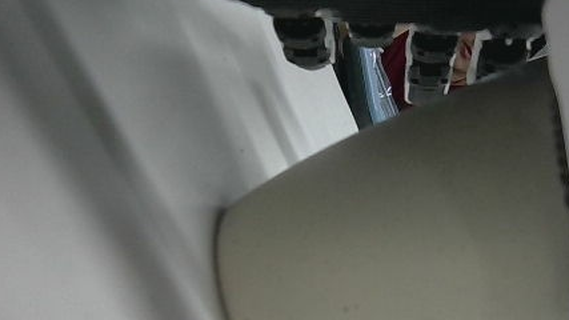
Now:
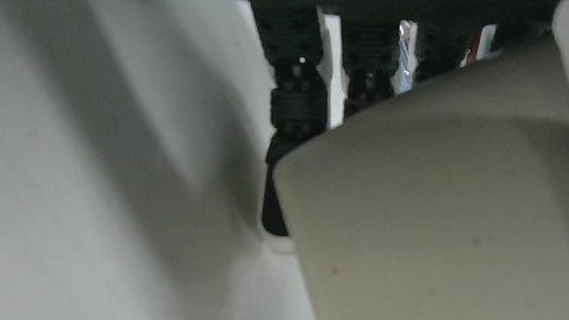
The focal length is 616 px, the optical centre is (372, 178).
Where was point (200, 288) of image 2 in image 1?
out of view
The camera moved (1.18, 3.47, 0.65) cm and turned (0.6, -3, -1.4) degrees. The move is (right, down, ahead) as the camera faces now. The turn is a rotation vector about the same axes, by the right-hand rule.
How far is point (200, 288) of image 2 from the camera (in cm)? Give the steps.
In image 1: out of view, so can't triangulate
Depth ≈ 13.7 cm
